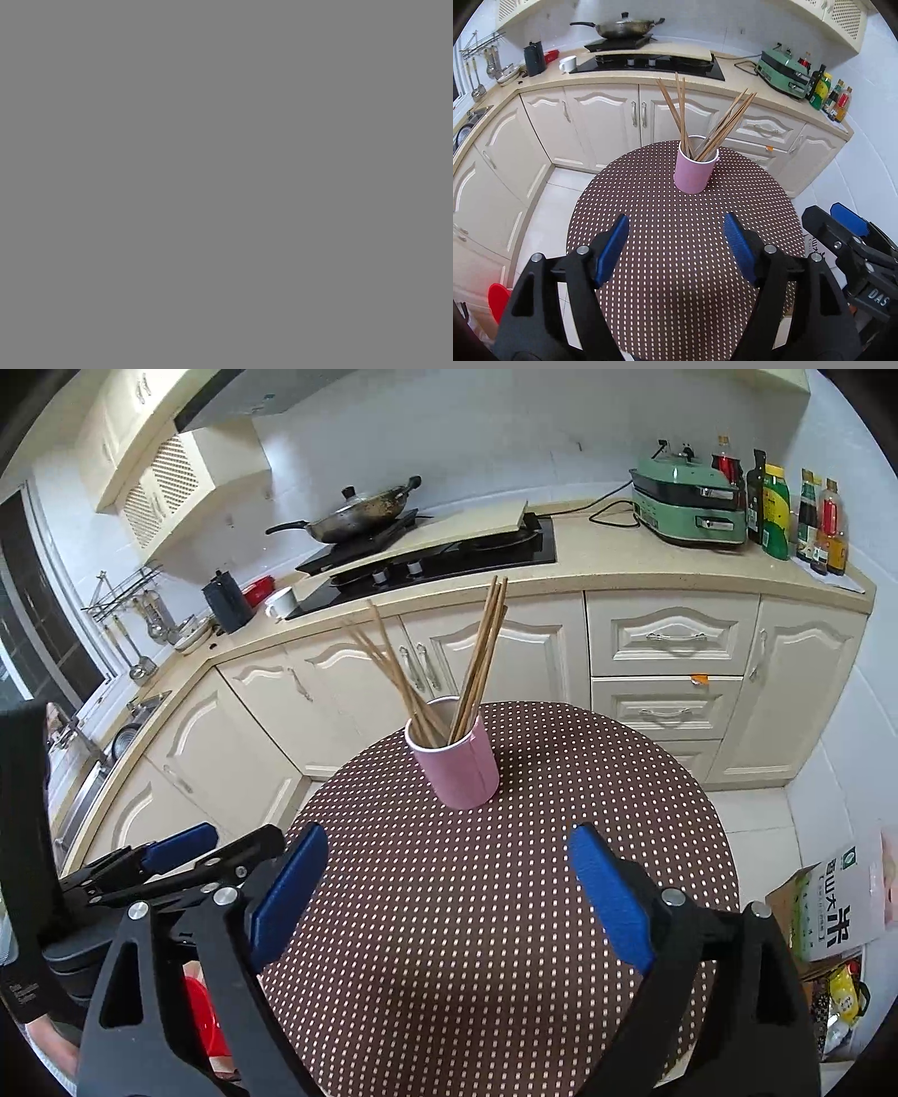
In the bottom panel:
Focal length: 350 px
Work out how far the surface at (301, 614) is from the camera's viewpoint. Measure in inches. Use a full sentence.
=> Looking through the camera, the surface at (301, 614) is about 33.7 in away.
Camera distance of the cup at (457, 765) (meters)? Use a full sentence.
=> The distance from the camera to the cup at (457, 765) is 0.341 m.
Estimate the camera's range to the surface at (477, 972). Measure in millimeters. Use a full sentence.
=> In this image, the depth of the surface at (477, 972) is roughly 260 mm.
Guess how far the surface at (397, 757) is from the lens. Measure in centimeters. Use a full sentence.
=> In this image, the depth of the surface at (397, 757) is roughly 48.8 cm.
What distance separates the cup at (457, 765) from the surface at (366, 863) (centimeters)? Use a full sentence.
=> A straight line from the cup at (457, 765) to the surface at (366, 863) would be 16.5 cm long.
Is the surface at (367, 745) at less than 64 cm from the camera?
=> no
